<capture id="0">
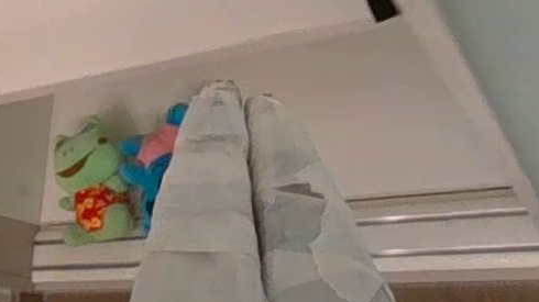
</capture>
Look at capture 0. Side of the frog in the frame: left.
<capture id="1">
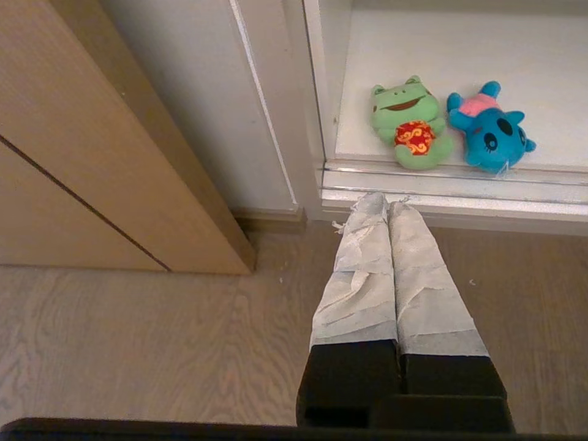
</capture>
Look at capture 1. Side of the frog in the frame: right.
